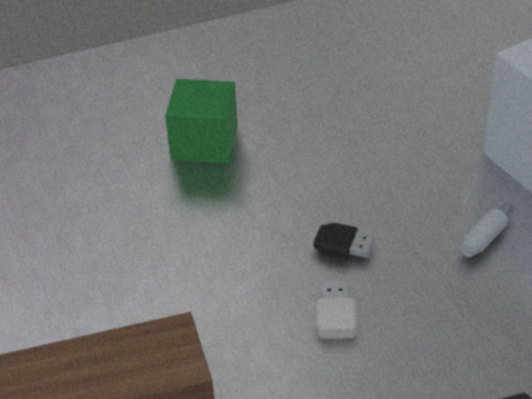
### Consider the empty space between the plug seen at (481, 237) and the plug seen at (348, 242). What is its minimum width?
4.1 centimeters.

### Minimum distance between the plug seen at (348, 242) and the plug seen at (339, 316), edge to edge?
1.8 centimeters.

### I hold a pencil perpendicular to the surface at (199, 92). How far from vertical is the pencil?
0°.

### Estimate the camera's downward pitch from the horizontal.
42°.

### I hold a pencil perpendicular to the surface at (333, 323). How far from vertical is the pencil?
6°.

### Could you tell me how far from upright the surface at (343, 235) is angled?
90°.

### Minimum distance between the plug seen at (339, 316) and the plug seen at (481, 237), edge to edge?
5.9 centimeters.

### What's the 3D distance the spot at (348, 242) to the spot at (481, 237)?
6.3 centimeters.

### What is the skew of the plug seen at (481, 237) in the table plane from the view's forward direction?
41°.

